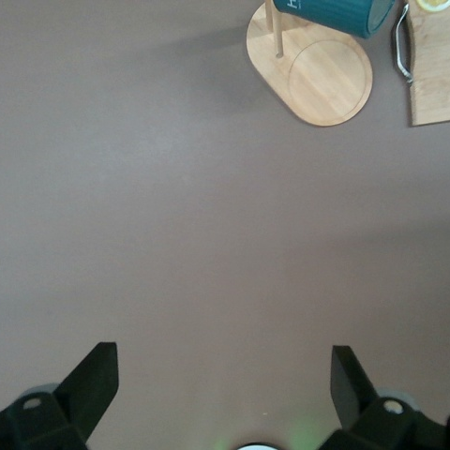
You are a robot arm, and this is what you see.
TCP approach offset of the small teal cylindrical cup at [358, 18]	17 cm.
sideways offset of the small teal cylindrical cup at [358, 18] from fingertips	Right: 11 cm.
